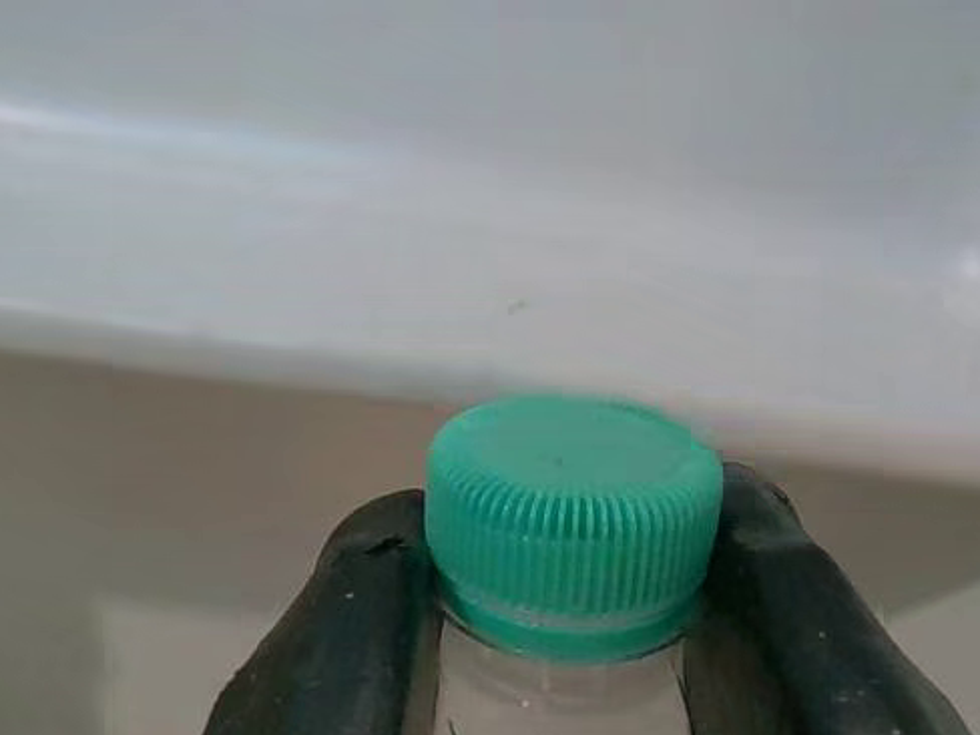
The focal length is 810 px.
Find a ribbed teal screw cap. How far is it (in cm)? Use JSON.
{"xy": [571, 507], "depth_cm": 7.1}
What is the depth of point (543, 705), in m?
0.085
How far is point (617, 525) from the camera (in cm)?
7.0
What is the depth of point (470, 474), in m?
0.076
